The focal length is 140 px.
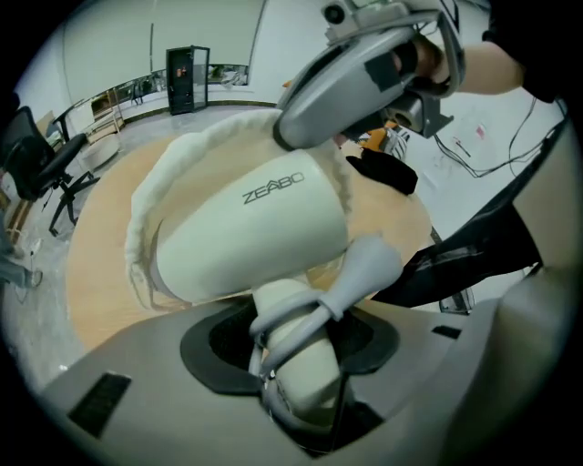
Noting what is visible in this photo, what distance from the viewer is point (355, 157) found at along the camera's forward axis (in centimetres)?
41.1

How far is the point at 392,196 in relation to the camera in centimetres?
36.1

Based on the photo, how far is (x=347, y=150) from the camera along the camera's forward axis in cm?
44.4

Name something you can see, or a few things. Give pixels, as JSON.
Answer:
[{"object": "hair dryer", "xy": [246, 227]}]
